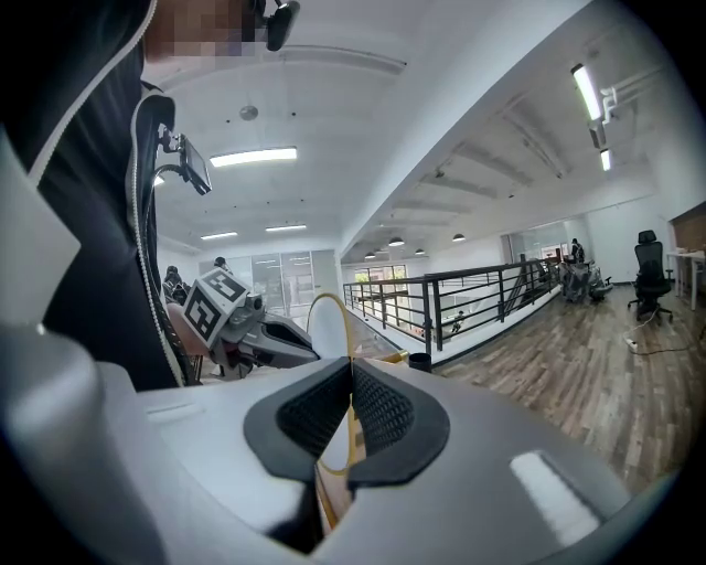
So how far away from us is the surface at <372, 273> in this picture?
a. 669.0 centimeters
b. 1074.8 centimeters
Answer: a. 669.0 centimeters
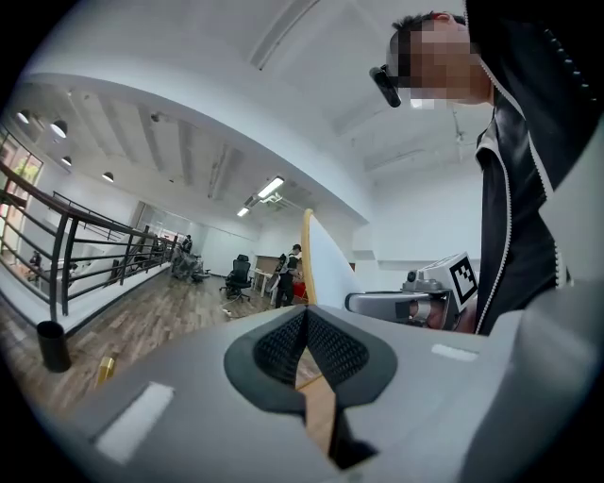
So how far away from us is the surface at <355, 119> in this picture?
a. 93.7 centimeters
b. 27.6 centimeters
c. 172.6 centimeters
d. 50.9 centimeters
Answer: c. 172.6 centimeters
